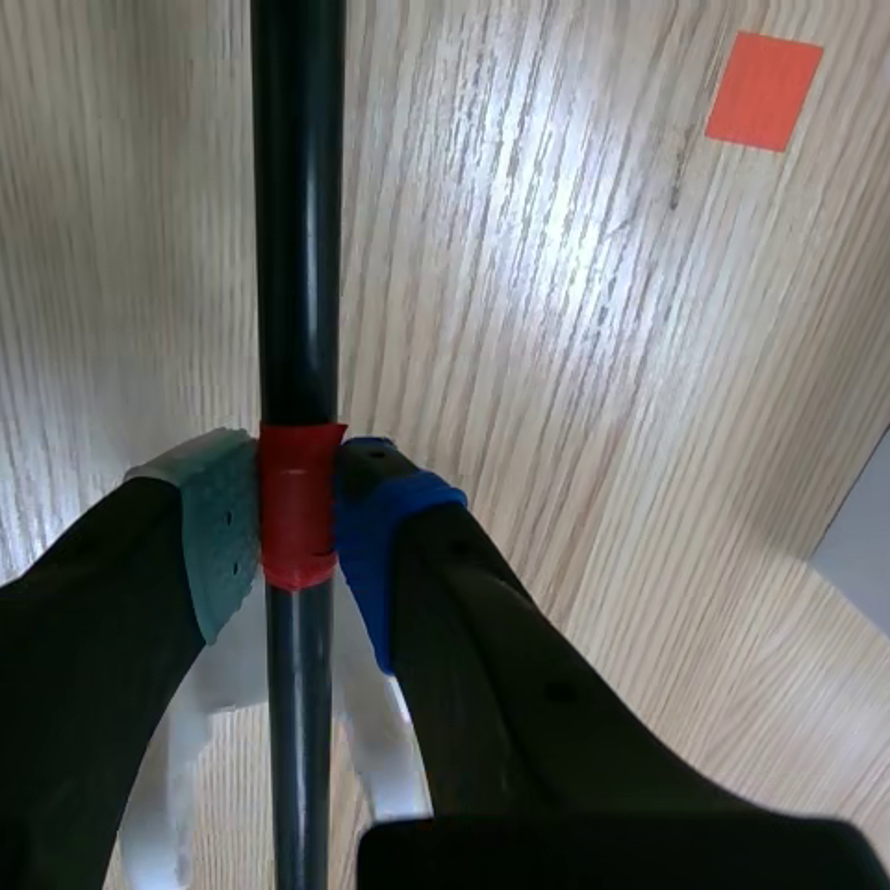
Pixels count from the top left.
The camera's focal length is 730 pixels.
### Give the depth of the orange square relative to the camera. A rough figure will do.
138 millimetres.

